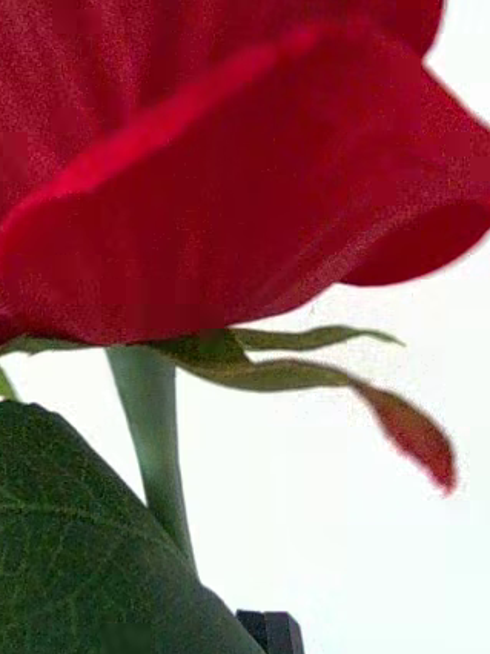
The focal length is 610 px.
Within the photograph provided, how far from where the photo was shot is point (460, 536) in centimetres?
20.4

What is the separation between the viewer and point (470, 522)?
0.20 meters

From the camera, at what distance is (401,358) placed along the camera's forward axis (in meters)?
0.20

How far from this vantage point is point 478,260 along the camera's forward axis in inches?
8.05

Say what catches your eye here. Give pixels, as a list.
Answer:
- red bloom (163, 69)

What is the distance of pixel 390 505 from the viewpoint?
20.3cm

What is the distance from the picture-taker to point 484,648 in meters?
0.21

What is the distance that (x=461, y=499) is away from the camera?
204 millimetres

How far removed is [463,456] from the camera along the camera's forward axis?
0.669ft

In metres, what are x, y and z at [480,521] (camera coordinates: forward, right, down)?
(0.205, 0.079, 0.065)

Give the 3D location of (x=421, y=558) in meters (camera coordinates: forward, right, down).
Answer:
(0.204, 0.059, 0.078)
